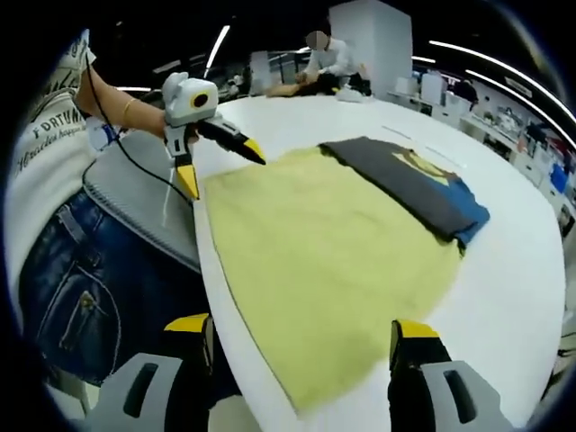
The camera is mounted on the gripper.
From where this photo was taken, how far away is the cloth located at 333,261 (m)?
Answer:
Somewhere near 0.188 metres.
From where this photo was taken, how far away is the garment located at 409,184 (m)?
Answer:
Somewhere near 0.266 metres.
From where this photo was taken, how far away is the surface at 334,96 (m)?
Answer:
Somewhere near 1.060 metres.
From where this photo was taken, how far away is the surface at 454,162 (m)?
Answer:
Somewhere near 0.353 metres.
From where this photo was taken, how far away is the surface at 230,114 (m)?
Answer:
Somewhere near 0.811 metres.
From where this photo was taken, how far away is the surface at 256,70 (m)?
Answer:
Somewhere near 3.667 metres.
